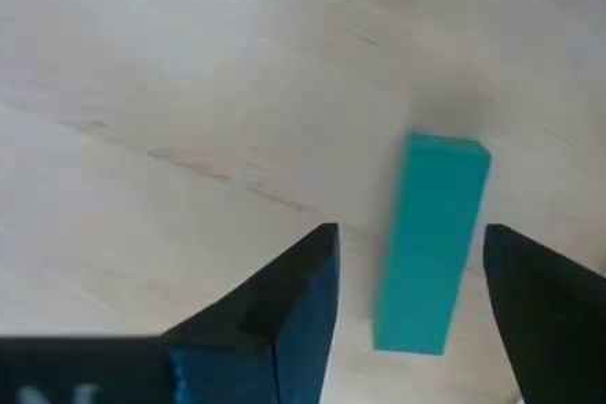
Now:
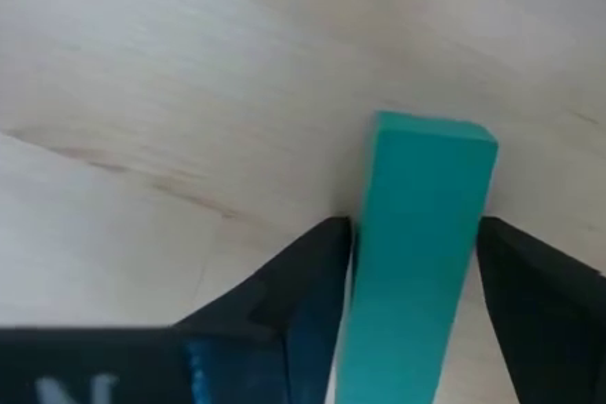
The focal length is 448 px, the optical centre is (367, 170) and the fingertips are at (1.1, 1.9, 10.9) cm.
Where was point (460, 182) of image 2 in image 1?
[466, 183]
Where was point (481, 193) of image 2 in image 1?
[478, 193]
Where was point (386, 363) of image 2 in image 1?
[411, 314]
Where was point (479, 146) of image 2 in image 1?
[479, 160]
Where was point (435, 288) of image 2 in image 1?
[448, 260]
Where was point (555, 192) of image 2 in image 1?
[536, 190]
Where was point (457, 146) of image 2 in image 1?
[463, 160]
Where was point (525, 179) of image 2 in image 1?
[513, 180]
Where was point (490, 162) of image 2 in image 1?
[486, 170]
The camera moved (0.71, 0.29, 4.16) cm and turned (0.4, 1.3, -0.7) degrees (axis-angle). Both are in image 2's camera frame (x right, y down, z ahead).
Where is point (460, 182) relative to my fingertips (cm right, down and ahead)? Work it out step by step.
Same point in image 1: (466, 183)
Lens distortion: small
Corrected for the turn = (466, 183) rotated by (-0.4, -1.3, 0.7) degrees = (455, 187)
Shift in x = 455 − 460 = -5 px, too small to triangulate
Estimated depth ≈ 9.5 cm
Right of the camera = (x − centre x) × depth / focal length = (460 − 367) × 9.5 / 448 = 2.0 cm
Down from the camera = (y − centre y) × depth / focal length = (182 − 170) × 9.5 / 448 = 0.3 cm
Offset = (right, down, depth) − fingertips = (2.0, 0.3, 9.5) − (1.1, 1.9, 10.9) = (0.9, -1.6, -1.4) cm
Would the fingertips close on that exact spot? no
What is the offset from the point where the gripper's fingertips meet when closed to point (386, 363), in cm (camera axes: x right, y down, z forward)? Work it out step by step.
Same point in image 1: (411, 314)
Lens distortion: small
Corrected for the turn = (411, 314) rotated by (-0.4, -1.3, 0.7) degrees = (399, 318)
Shift in y = 318 − 363 = -45 px
Pixels from centre = 318 − 170 = 148 px
Depth = (focal length × move down − pixels from centre × move ahead) / shift = (448 × 0.29 − 148 × 4.16) / (-45) = (129.92 − 615.68) / (-45) = -485.76 / (-45) = 10.8 cm
Right of the camera = (x − centre x) × depth / focal length = (386 − 367) × 10.8 / 448 = 0.5 cm
Down from the camera = (y − centre y) × depth / focal length = (363 − 170) × 10.8 / 448 = 4.7 cm
Offset = (right, down, depth) − fingertips = (0.5, 4.7, 10.8) − (1.1, 1.9, 10.9) = (-0.6, 2.8, -0.1) cm
Would the fingertips close on that exact spot? no
